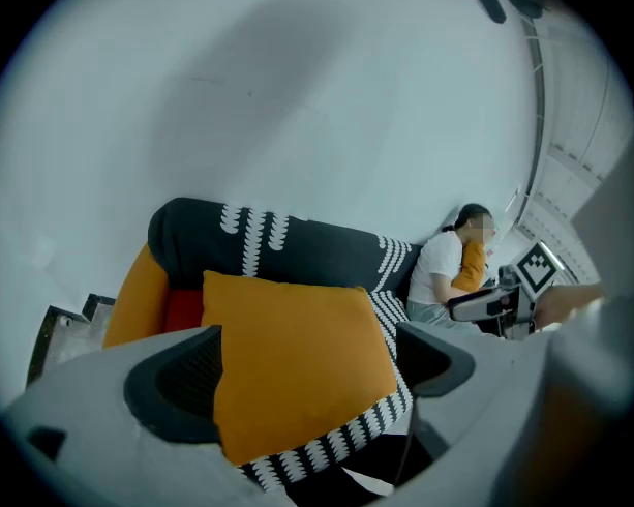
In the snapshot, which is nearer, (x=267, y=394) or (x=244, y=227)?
(x=267, y=394)

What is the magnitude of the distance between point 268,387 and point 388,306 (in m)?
0.759

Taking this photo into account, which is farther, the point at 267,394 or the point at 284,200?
the point at 284,200

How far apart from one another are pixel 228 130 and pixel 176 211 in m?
0.224

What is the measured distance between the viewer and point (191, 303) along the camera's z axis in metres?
0.312

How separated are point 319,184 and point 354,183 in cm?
12.0

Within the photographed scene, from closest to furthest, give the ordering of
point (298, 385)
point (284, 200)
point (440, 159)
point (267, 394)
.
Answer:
point (267, 394) → point (298, 385) → point (284, 200) → point (440, 159)

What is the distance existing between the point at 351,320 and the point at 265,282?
246mm

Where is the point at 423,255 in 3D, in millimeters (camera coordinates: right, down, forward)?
(663, 11, 866)

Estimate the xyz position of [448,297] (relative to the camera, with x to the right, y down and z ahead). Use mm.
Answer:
(695, 234, 671)

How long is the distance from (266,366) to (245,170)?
0.427m

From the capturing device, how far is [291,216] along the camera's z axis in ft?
1.504

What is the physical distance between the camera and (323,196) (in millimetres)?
460

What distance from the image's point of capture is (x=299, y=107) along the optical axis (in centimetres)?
27.6

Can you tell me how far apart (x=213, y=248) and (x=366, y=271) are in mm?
594

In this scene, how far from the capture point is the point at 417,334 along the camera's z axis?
3.26 inches

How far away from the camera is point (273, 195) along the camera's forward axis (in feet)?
1.324

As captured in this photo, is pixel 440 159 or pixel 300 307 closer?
pixel 300 307

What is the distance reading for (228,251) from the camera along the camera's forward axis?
374mm

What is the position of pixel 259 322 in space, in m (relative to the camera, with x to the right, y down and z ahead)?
(-0.115, 0.138, 0.286)

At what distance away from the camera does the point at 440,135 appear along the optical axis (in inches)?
16.79

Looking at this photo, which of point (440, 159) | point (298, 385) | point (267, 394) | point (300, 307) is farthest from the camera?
point (440, 159)

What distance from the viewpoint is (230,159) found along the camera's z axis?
11.95 inches
